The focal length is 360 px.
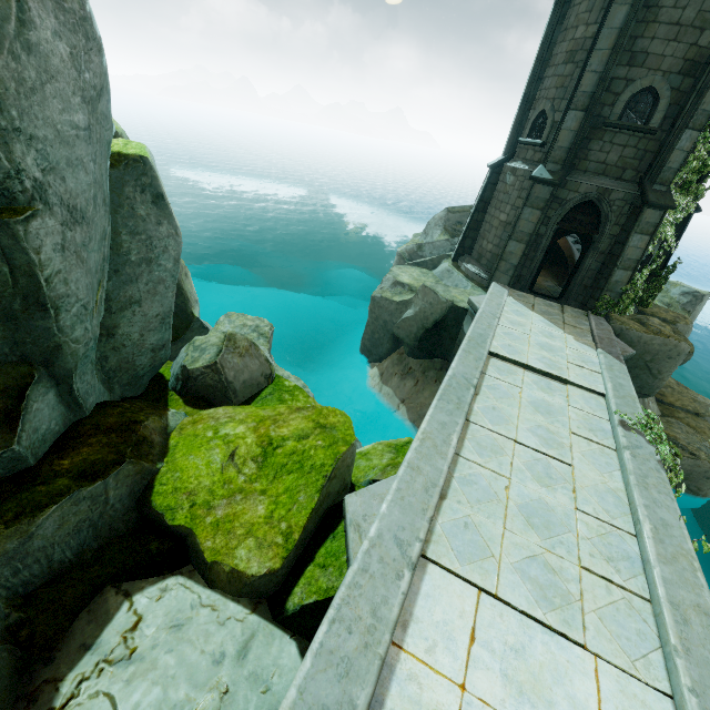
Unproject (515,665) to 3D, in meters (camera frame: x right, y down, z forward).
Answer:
(1.69, 3.27, 3.75)

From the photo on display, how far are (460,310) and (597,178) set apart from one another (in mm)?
6100

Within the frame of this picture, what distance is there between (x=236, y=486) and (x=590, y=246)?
13999 mm

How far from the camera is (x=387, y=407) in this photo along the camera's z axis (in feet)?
48.0

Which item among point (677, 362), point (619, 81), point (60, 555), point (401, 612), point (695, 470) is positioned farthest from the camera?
point (695, 470)

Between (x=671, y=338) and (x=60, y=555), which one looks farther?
(x=671, y=338)

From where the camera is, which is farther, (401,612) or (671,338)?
(671,338)

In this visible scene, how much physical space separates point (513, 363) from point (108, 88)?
9.22m

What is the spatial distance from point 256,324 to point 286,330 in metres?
14.1

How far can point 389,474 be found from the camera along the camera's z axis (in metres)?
6.67

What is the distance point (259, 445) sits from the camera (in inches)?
223

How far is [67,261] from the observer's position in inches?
159

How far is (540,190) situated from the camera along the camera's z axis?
12.5m

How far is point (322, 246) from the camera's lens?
61156 mm

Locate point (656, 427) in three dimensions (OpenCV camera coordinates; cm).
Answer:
(625, 151, 737)

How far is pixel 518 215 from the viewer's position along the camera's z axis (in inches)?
516

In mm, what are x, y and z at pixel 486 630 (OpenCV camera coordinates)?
(1470, 3082, 3969)

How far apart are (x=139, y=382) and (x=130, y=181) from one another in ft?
11.7

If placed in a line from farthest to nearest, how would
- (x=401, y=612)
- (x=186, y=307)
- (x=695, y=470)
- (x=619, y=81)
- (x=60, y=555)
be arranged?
1. (x=695, y=470)
2. (x=619, y=81)
3. (x=186, y=307)
4. (x=60, y=555)
5. (x=401, y=612)

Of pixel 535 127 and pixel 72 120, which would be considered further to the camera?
pixel 535 127

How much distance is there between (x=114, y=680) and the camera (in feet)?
11.1

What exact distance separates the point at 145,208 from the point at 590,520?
27.7 feet

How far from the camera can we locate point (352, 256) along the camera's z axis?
2303 inches
